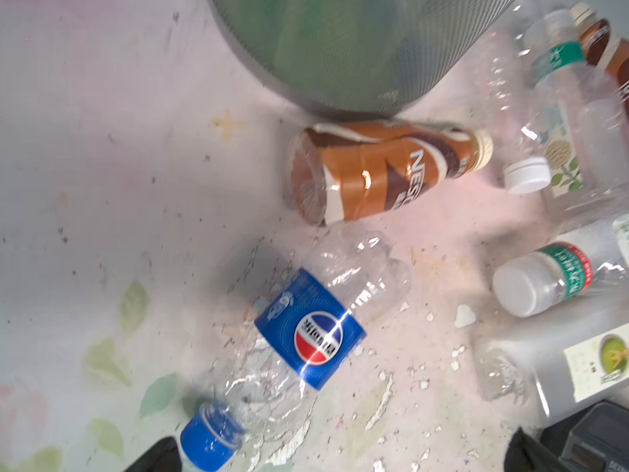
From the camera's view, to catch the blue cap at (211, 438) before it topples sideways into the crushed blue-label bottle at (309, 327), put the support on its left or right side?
right
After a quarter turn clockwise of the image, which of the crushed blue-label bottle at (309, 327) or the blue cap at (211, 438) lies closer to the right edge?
the crushed blue-label bottle
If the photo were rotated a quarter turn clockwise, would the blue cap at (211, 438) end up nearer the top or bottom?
top
